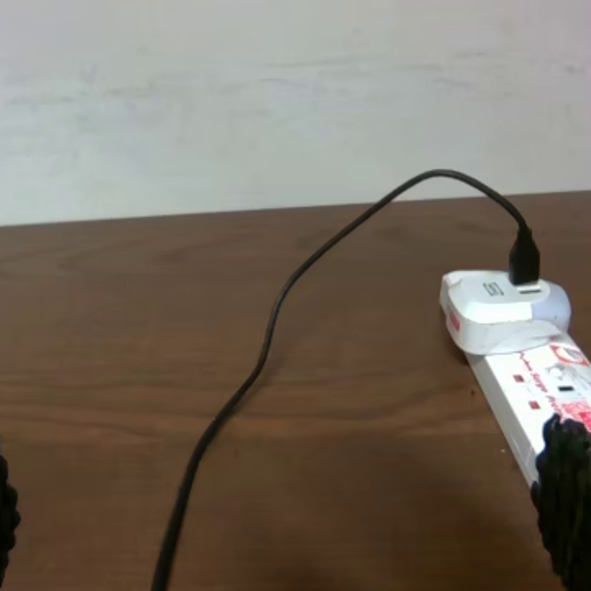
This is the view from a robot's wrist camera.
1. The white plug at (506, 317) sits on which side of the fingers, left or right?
right
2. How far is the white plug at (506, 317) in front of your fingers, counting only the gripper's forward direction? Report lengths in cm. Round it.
~21 cm
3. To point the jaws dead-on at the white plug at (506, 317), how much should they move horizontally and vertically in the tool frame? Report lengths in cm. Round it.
14 cm right / 7 cm down
